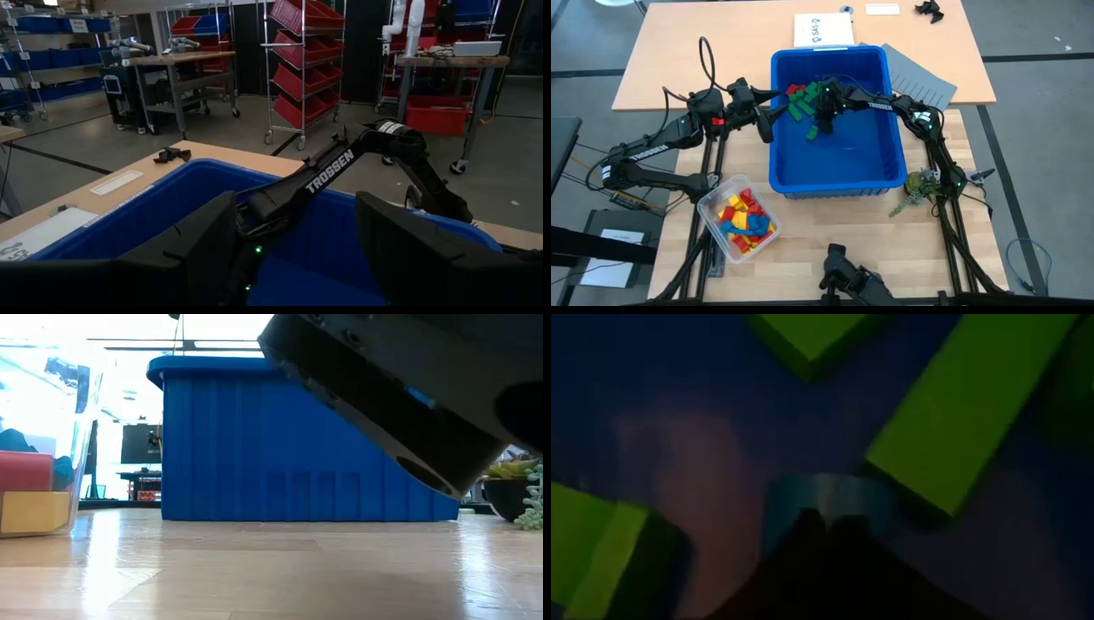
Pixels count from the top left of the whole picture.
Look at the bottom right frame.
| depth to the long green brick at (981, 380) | 0.12 m. |
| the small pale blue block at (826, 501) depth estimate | 0.10 m. |
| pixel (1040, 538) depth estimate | 0.13 m. |
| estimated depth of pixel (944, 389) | 0.12 m. |
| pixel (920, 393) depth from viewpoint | 0.11 m. |
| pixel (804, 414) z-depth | 0.13 m. |
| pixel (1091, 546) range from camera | 0.13 m. |
